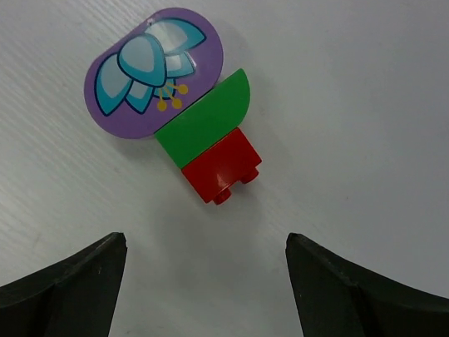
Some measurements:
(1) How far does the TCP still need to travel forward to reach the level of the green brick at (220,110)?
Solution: Something like 0.036 m.
